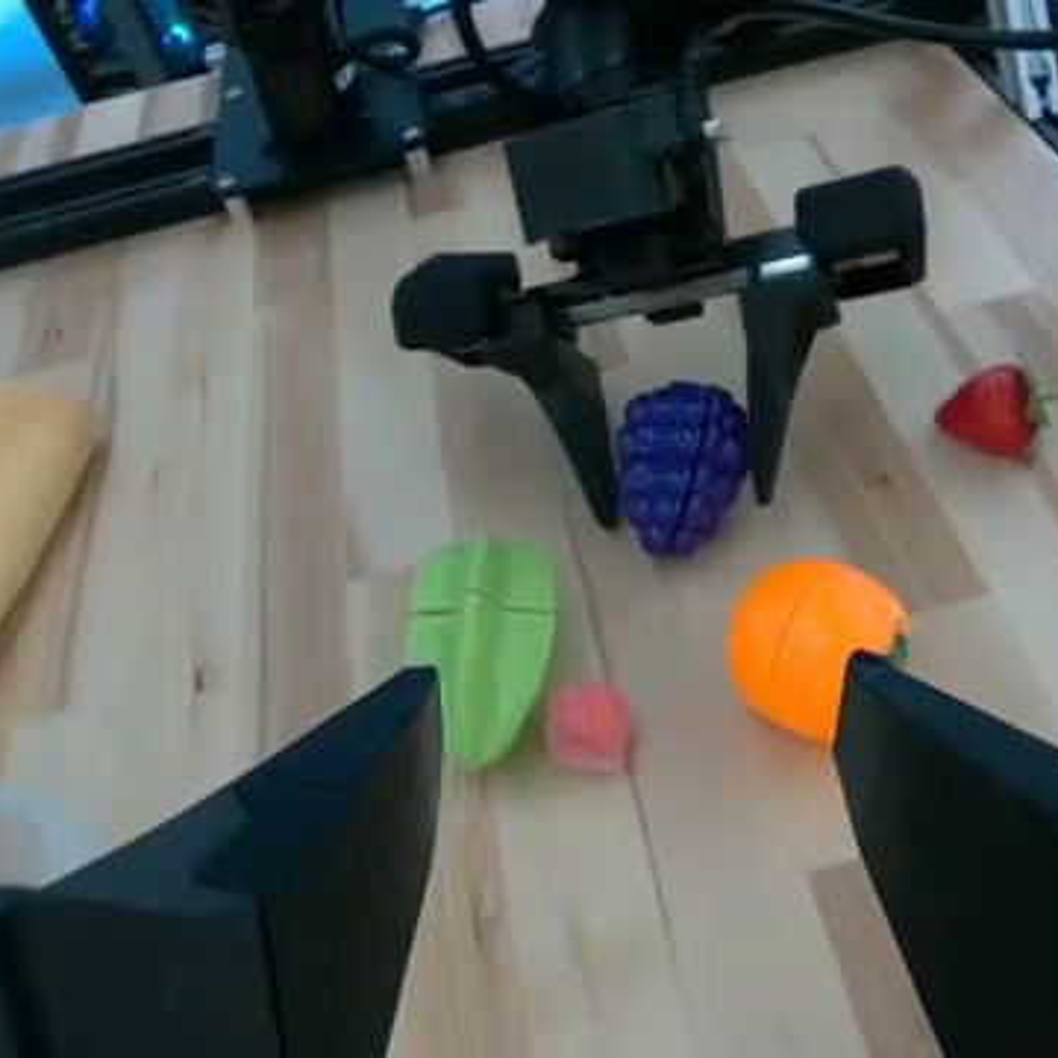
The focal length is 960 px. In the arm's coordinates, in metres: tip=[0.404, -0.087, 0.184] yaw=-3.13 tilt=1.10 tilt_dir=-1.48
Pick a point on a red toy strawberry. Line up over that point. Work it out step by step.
Red toy strawberry: pixel (988, 415)
Spot straight below the gripper: below the picture
Gap right in the picture ≈ 0.127 m
Gap up in the picture ≈ 0.204 m
Picture right, in the arm's axes = (cos(yaw), sin(yaw)) = (cos(-3.13), sin(-3.13)) = (-1.000, -0.012)
Picture up, in the arm's axes = (-sin(yaw), cos(yaw)) = (0.012, -1.000)
Move = gap right · picture right + gap up · picture up = 0.127 · (-1.000, -0.012) + 0.204 · (0.012, -1.000) = (-0.125, -0.206) m
Goal = tip + move = (0.404, -0.087) + (-0.125, -0.206) = (0.279, -0.293) m
Distance to move = √((-0.125)² + (-0.206)²) = 0.241 m
Lined up before the move (within 0.02 m)? 0.241 ≥ 0.02, so no
